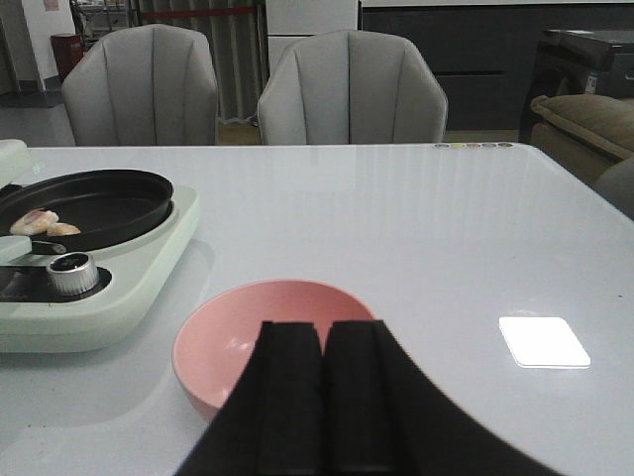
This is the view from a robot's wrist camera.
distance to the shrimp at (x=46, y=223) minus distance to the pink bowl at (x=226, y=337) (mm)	91
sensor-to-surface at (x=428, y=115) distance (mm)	1221
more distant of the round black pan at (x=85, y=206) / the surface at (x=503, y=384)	round black pan at (x=85, y=206)
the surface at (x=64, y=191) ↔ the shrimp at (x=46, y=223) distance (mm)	95
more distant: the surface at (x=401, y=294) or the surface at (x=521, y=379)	surface at (x=401, y=294)
